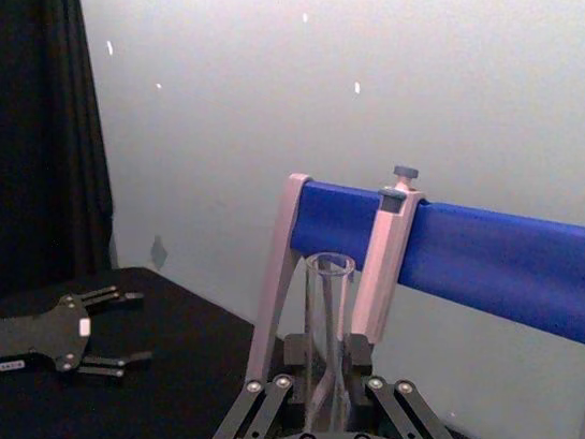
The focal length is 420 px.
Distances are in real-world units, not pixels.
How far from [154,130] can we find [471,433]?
0.698m

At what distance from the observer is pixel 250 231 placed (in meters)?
0.660

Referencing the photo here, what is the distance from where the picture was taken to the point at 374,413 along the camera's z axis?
0.132m

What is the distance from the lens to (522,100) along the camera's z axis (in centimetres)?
36.1

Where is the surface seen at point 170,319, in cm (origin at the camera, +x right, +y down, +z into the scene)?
(-20.1, 16.4, 70.5)

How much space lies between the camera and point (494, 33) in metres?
0.366

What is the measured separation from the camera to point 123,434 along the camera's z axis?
0.452 meters

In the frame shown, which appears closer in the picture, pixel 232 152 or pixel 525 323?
pixel 525 323

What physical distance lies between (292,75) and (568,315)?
41.4 cm

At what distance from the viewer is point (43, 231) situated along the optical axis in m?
0.955

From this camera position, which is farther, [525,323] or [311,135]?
[311,135]

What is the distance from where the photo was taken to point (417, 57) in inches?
16.52

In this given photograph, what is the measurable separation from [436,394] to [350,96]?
1.163 ft

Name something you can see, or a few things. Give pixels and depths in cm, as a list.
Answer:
- tube (328,319): 14.0 cm

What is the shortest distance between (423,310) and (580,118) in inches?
9.60

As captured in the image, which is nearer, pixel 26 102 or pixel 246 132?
pixel 246 132

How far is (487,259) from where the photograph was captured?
11.28 inches

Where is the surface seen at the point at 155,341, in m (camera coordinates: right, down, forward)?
(-0.203, 0.181, 0.634)
